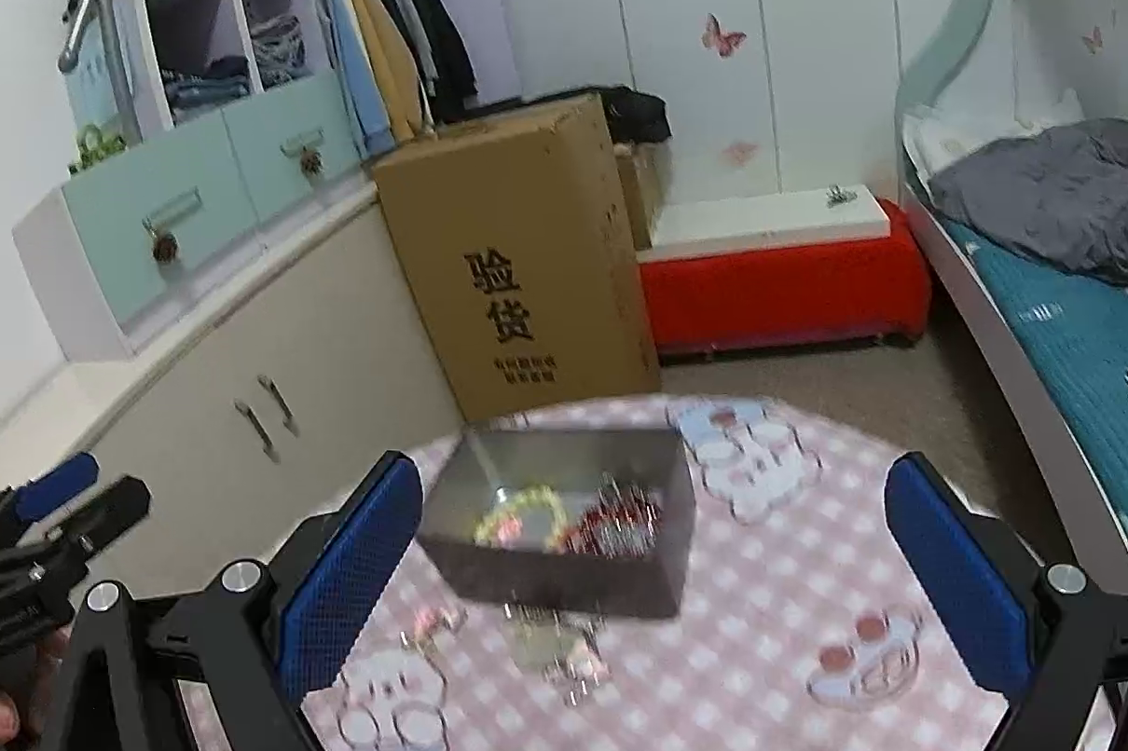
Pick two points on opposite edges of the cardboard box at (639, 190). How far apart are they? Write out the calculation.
Actual size ≈ 28.5 cm
Edges: (639, 144), (639, 250)
Size in pixels = 250 - 144 = 106 px
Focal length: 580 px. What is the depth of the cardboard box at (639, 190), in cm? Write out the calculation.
Depth = focal length * actual size / size in pixels = 580 * 28.5 / 106 = 155.9 cm
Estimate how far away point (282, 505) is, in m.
0.78
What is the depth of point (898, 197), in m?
1.67
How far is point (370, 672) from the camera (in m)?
0.26
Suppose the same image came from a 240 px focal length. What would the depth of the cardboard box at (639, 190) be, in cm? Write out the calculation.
Depth = focal length * actual size / size in pixels = 240 * 28.5 / 106 = 64.5 cm
